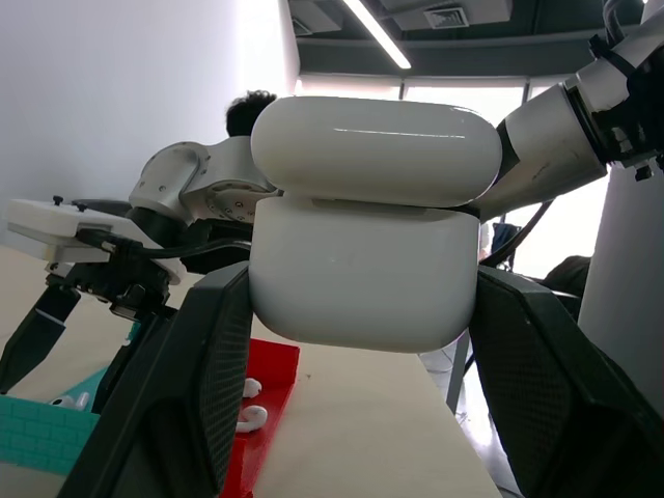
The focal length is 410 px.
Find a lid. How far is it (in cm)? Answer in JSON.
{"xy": [376, 148], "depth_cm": 7.8}
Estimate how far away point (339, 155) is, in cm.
7.9
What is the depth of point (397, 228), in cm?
8.7
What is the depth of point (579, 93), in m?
0.257
